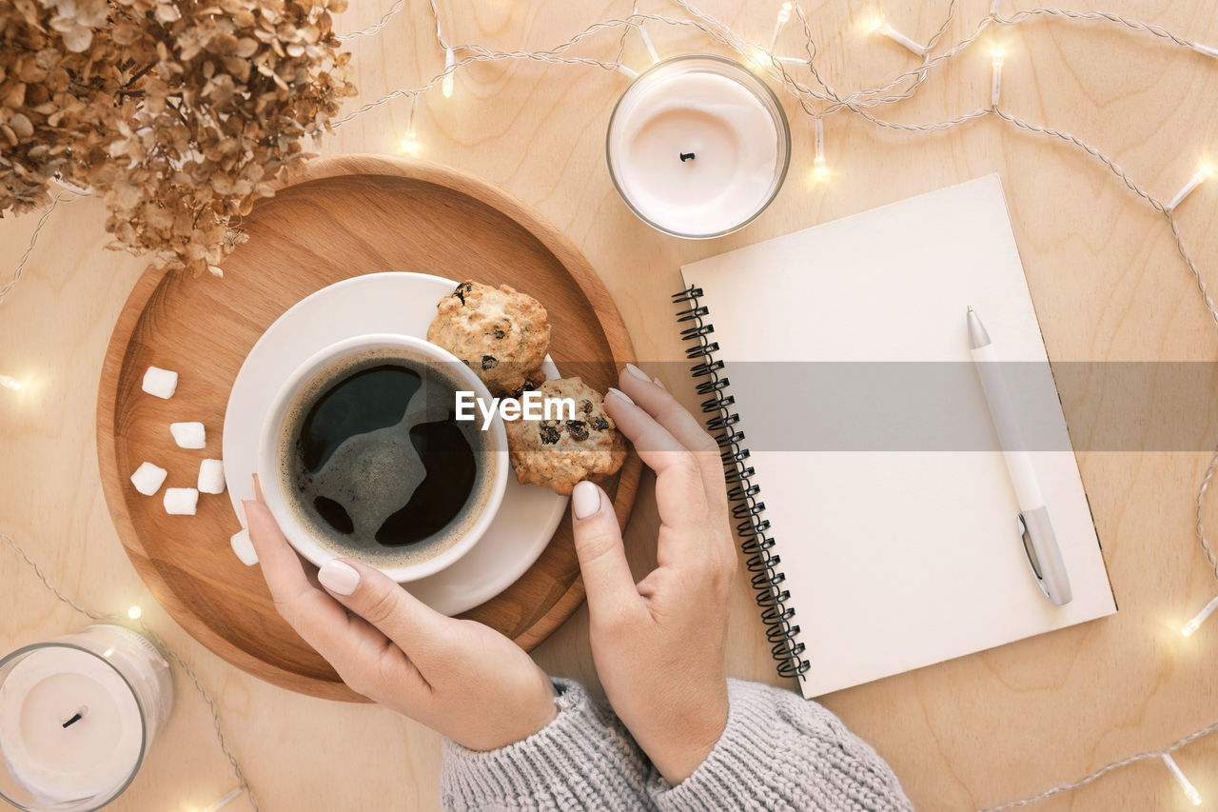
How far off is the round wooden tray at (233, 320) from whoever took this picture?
16.3 inches.
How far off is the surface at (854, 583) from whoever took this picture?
17.0 inches.
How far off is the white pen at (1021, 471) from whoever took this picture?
16.7 inches.
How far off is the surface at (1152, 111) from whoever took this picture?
17.2 inches.
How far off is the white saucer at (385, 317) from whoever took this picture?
15.6 inches.
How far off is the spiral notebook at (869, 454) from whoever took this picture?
17.0 inches.
